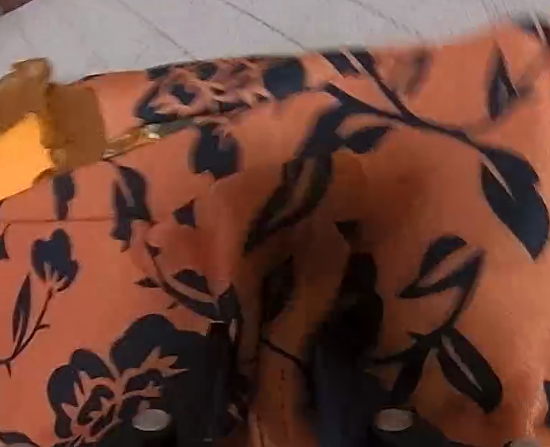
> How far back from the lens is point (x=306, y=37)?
Approximately 20.5 cm.
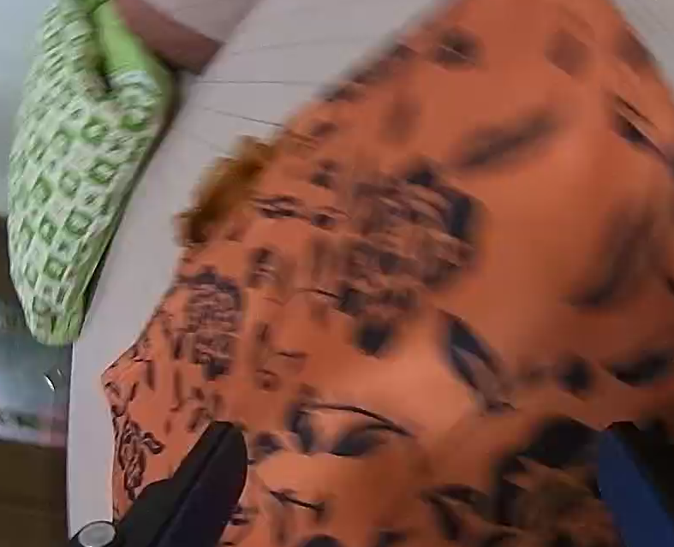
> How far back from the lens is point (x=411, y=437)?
Approximately 18.8 cm.
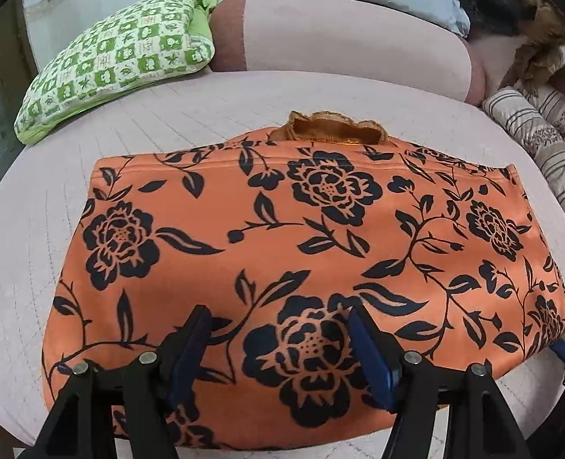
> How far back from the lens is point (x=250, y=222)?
Approximately 17.3 cm.
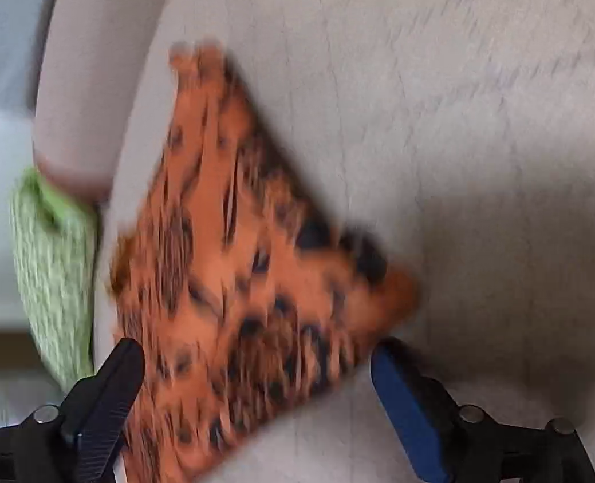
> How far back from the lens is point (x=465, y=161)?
Approximately 10.5 cm.
